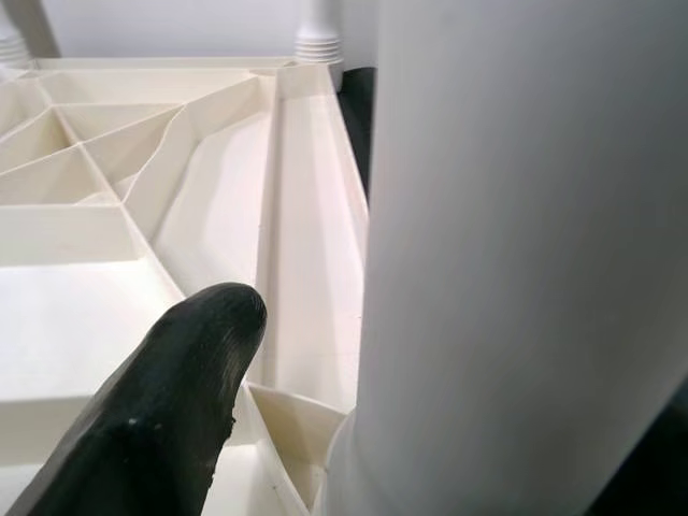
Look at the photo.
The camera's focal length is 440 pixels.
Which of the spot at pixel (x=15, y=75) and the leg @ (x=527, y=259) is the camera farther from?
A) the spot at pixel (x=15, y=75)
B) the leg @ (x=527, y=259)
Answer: A
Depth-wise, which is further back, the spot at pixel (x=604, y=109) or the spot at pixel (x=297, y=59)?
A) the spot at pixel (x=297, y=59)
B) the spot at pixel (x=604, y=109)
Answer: A
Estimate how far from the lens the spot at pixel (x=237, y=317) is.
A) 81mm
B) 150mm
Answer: A
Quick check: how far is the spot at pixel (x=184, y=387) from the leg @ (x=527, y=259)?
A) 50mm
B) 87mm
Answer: A
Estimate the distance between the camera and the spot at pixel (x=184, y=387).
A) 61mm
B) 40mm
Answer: A
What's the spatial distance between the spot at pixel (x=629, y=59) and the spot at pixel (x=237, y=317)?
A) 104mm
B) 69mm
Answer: B
